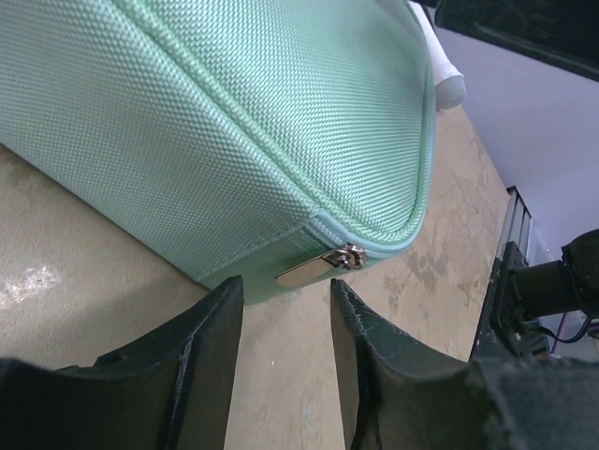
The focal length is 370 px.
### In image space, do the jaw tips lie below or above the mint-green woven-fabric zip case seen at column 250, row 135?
below

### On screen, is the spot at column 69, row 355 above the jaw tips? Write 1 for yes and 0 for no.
0

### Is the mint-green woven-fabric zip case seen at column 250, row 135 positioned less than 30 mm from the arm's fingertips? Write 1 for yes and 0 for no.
0

